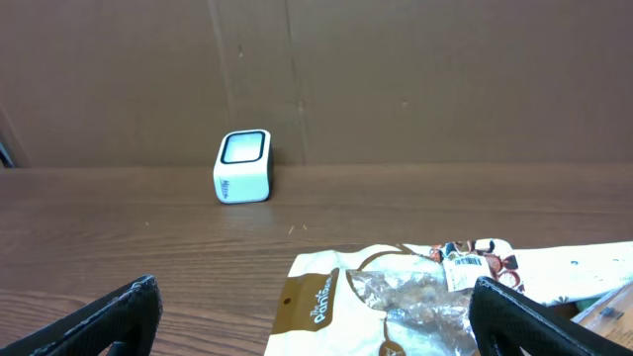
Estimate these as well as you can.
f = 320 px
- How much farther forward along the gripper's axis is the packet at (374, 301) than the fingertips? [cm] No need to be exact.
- 15 centimetres
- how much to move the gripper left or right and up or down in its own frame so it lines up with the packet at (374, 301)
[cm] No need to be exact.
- right: 6 centimetres, down: 16 centimetres
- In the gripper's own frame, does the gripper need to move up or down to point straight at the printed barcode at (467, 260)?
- down
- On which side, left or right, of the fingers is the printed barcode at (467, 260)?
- right
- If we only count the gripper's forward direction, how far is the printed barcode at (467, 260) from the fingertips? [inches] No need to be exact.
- 7 inches
